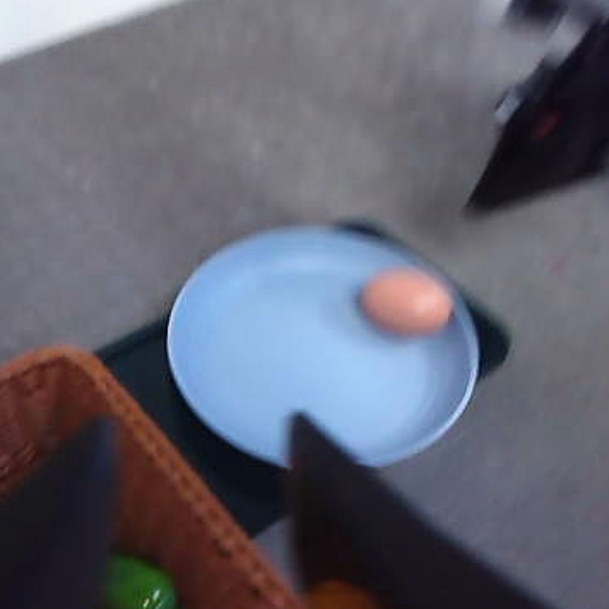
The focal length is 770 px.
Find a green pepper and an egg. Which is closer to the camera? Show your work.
Green pepper: at (141, 597), depth ≈ 37.8 cm
Egg: at (406, 300), depth ≈ 54.1 cm
Depths: 37.8 < 54.1
Closer: green pepper
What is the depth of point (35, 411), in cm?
46.7
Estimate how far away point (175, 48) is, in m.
0.831
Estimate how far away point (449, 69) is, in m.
0.795
